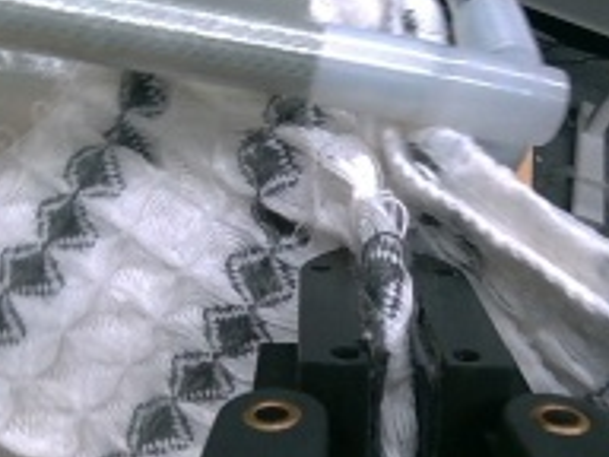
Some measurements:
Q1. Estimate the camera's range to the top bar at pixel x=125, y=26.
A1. 0.107m

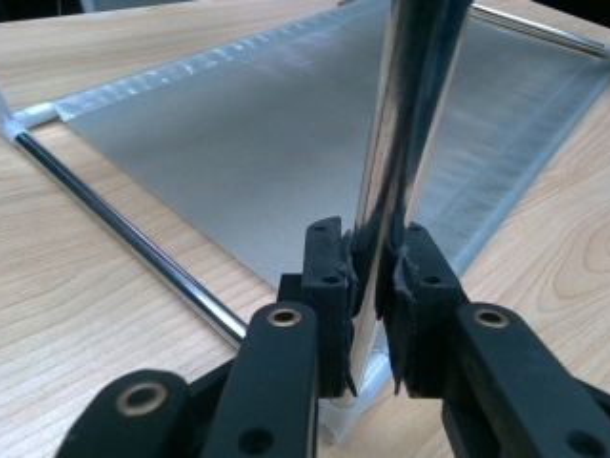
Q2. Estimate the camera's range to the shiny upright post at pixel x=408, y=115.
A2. 0.068m

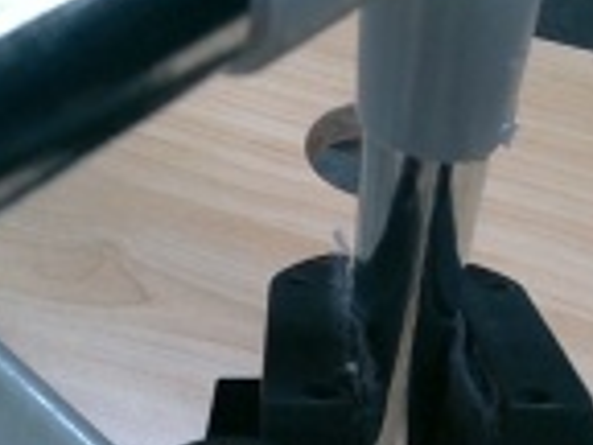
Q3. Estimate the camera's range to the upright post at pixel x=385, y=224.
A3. 0.086m

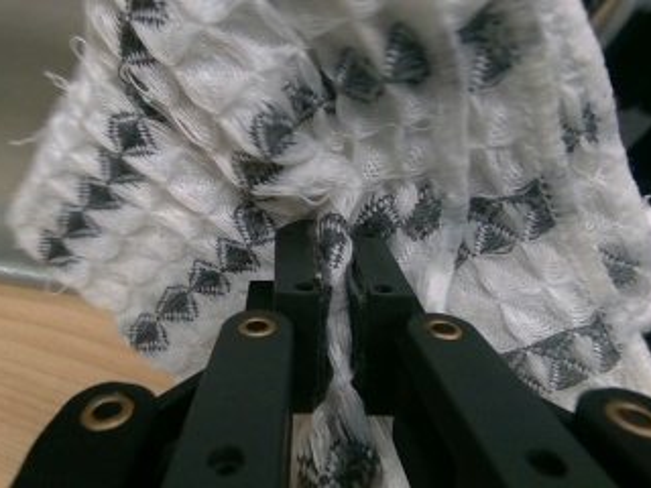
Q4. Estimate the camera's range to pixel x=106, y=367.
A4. 0.180m

